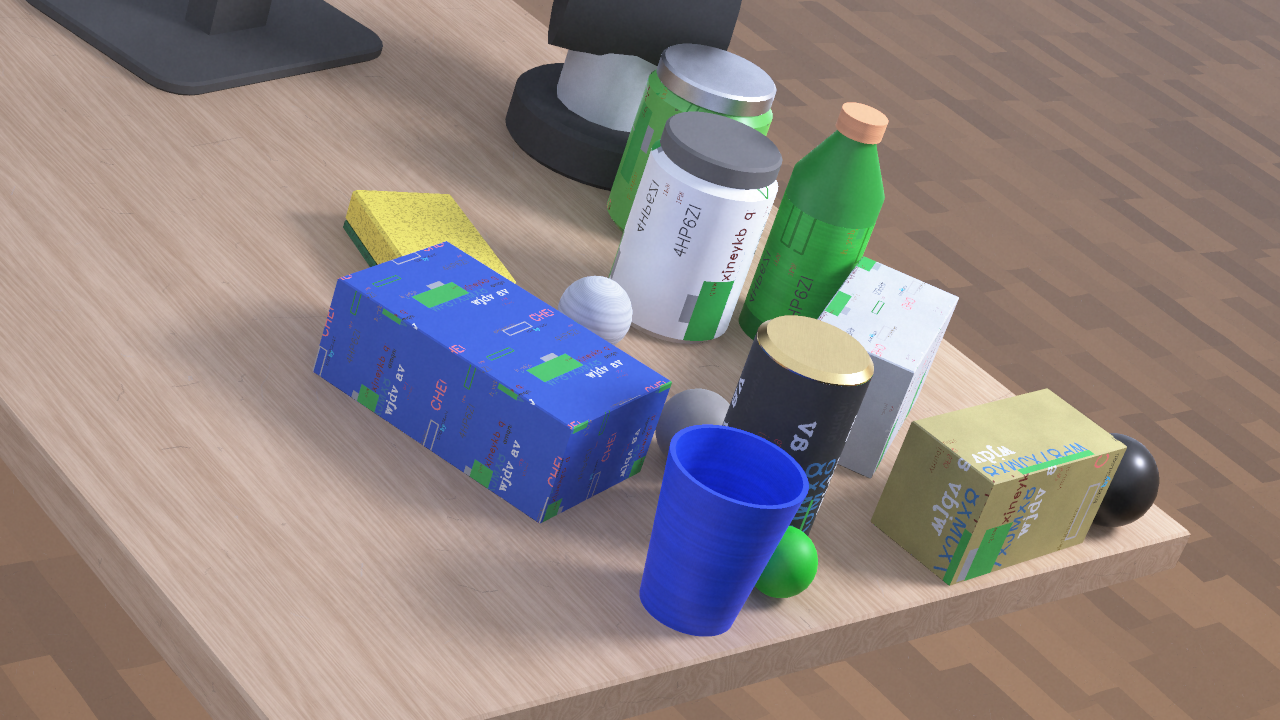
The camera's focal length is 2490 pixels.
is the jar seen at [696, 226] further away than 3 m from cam Nope
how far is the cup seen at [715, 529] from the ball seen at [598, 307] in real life 0.28 m
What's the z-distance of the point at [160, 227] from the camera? 1.48 m
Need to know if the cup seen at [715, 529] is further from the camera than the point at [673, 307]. Nope
